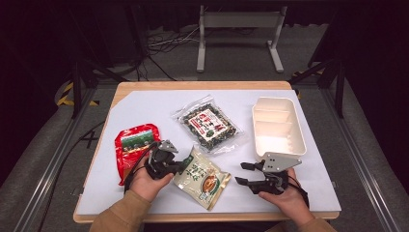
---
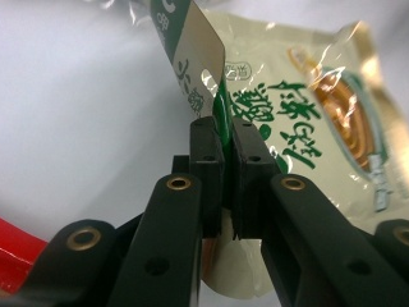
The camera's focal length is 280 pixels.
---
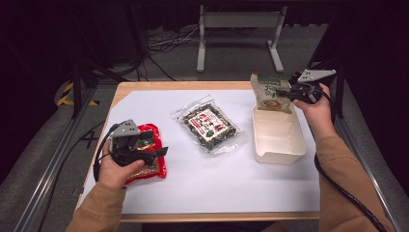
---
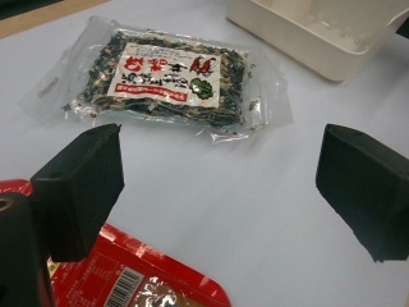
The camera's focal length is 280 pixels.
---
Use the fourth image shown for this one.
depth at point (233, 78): 13.1 in
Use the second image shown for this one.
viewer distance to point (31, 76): 5.7 in
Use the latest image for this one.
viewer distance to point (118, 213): 9.1 in
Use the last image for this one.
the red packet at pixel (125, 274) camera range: 7.5 in
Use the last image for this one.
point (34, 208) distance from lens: 2.7 in
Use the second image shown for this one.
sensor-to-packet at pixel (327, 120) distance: 5.2 in
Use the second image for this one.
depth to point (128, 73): 6.1 in
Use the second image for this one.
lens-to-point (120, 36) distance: 6.3 in
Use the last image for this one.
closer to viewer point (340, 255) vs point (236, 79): Point (340, 255)
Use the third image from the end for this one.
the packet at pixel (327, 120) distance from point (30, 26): 6.6 in
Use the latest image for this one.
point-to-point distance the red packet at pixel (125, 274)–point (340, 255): 7.0 in
